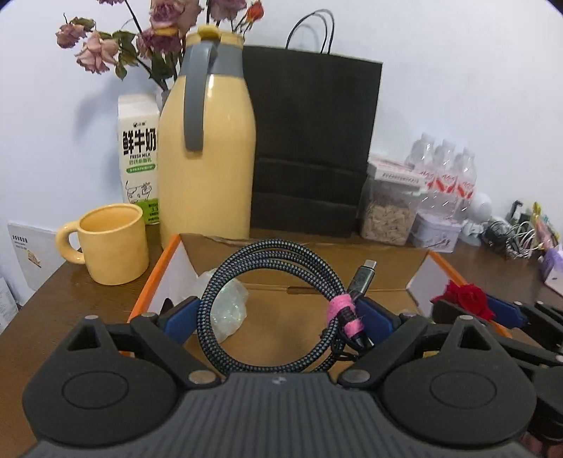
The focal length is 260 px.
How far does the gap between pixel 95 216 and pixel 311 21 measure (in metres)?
0.528

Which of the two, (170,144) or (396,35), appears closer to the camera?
(170,144)

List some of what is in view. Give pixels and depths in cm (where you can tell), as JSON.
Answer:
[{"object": "crumpled clear wrapper", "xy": [225, 306]}, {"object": "open cardboard box", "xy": [352, 278]}, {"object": "yellow jug", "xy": [208, 148], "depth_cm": 28.3}, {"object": "milk carton", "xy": [139, 158], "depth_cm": 37.5}, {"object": "snack jar", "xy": [391, 208], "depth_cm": 44.6}, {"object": "coiled braided cable", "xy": [271, 310]}]

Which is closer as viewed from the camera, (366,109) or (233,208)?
(233,208)

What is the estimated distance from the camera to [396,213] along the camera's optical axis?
449 millimetres

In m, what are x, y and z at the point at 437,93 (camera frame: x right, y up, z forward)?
(0.358, 0.322, 0.451)

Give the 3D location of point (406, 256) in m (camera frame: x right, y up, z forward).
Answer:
(0.166, -0.027, 0.317)

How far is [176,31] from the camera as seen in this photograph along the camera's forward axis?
263 mm

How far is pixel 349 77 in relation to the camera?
363mm

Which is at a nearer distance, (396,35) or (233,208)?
(233,208)

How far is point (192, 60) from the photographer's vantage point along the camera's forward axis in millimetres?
210

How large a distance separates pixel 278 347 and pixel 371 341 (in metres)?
0.146

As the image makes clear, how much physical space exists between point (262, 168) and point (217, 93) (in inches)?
7.22

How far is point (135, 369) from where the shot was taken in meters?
0.056

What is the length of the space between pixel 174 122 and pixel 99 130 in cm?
42.3

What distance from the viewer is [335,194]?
45.1 centimetres

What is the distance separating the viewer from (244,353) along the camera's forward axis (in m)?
0.232

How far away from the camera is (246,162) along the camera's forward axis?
1.083ft
